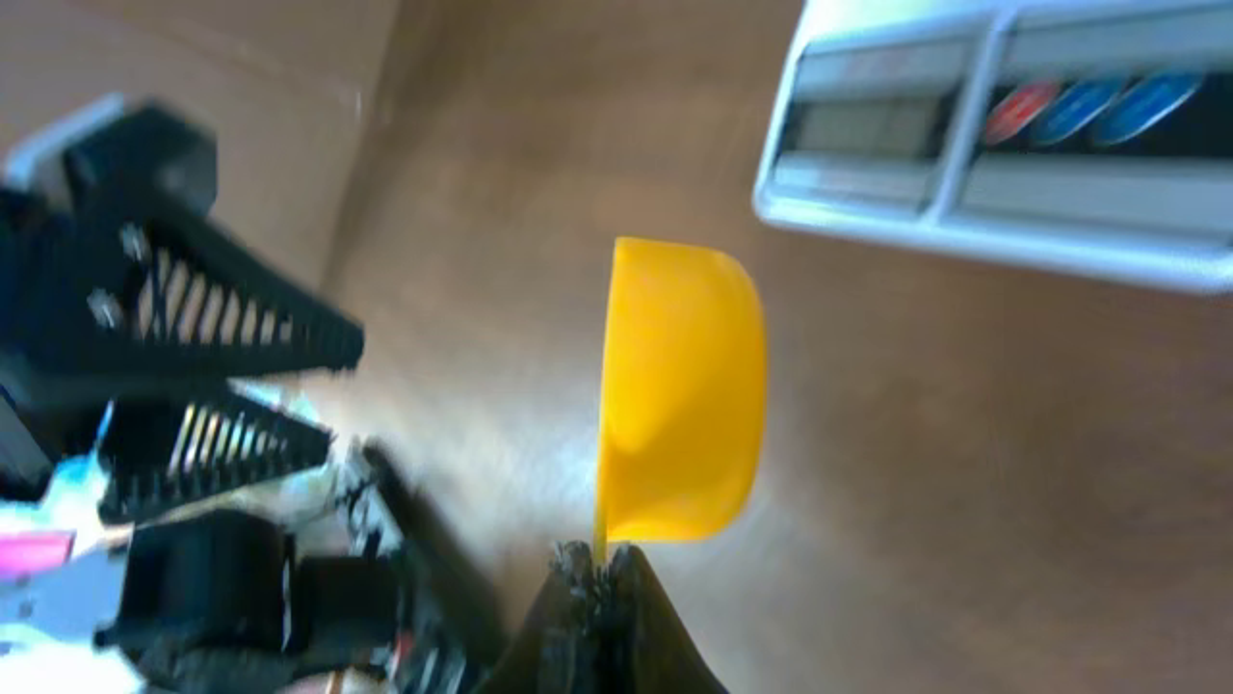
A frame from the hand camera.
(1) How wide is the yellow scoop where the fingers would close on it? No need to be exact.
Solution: 26 mm
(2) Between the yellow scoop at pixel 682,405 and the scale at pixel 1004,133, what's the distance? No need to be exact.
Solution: 143 mm
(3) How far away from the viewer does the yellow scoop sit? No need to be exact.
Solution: 98 mm
